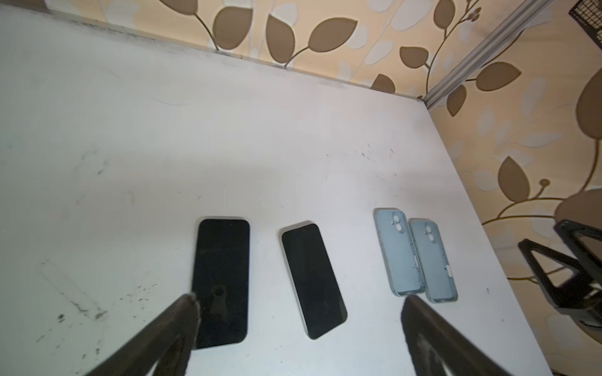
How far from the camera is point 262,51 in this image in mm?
499

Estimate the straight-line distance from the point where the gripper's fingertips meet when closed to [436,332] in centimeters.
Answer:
5.2

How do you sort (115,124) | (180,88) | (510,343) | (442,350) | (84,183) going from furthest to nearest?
(510,343)
(180,88)
(115,124)
(84,183)
(442,350)

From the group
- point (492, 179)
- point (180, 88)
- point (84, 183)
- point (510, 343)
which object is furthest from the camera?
point (492, 179)

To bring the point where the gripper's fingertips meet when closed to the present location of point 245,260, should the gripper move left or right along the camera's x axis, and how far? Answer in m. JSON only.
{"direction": "left", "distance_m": 0.079}

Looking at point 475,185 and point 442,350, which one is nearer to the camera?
point 442,350

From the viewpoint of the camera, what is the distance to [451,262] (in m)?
0.451

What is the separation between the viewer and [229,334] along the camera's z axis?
0.860ft

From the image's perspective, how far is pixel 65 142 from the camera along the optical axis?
0.285m

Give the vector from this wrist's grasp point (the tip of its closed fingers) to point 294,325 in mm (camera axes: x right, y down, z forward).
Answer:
(-8, 131, 200)

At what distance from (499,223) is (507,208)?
4.2 centimetres

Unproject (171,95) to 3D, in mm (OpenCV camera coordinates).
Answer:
(-229, -153, 372)

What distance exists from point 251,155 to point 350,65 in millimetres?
392

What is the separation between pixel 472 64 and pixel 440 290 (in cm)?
60.2

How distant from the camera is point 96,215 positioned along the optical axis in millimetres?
265

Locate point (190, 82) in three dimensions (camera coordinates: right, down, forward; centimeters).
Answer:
(-20.9, -18.7, 39.8)

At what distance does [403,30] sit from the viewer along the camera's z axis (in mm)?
512

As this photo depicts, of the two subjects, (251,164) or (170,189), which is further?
(251,164)

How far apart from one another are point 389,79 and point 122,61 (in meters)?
0.650

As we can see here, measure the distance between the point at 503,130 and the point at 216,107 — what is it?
0.720 metres

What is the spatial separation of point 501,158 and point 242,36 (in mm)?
715

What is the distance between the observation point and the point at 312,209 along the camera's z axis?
380 millimetres

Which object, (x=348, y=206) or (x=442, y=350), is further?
(x=348, y=206)

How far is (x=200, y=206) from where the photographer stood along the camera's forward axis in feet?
1.029

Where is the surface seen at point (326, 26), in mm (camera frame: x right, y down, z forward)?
(60, -344, 476)

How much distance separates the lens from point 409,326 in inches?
3.53

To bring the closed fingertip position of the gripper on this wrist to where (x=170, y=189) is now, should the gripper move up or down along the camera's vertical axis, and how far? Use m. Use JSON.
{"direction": "up", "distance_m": 0.048}
